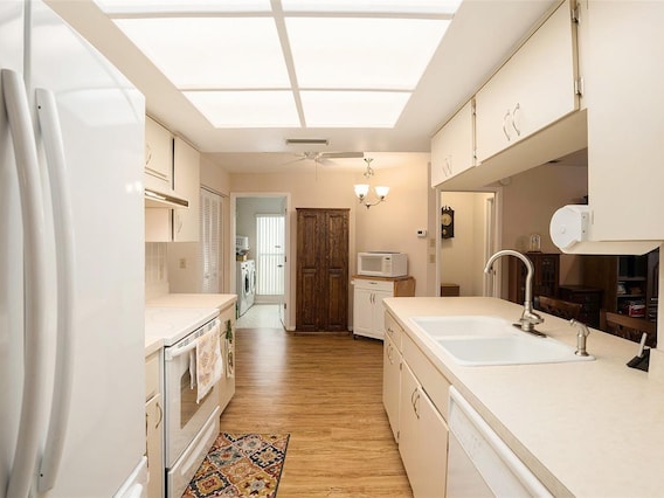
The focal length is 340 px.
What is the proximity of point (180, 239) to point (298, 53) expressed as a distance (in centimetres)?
166

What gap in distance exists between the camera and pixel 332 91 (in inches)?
72.5

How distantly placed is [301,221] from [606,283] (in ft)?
12.3

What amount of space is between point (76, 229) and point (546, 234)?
4716 millimetres

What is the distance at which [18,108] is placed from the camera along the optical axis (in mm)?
558

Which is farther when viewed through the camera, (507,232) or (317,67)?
(507,232)

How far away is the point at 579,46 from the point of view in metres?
1.07

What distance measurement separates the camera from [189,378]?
180cm

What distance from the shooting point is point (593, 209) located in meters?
0.94

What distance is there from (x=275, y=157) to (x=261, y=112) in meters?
1.94

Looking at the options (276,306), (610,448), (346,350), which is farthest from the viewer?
(276,306)

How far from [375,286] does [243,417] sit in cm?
243

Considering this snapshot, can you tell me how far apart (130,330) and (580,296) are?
443cm

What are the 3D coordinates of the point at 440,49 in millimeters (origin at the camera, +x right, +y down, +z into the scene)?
(455, -839, 1415)

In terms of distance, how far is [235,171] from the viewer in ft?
16.2

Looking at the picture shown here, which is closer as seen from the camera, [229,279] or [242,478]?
[242,478]

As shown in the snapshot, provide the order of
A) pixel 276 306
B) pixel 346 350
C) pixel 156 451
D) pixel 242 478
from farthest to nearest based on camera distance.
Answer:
1. pixel 276 306
2. pixel 346 350
3. pixel 242 478
4. pixel 156 451

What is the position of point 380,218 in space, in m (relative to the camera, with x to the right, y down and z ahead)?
(0.70, -0.45, 4.87)

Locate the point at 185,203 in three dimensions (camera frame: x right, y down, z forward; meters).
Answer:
(-1.07, -0.33, 2.45)

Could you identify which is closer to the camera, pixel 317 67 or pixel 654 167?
pixel 654 167

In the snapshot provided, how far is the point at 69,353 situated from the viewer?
622mm

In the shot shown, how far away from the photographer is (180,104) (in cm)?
199

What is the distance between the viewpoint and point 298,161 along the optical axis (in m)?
4.17
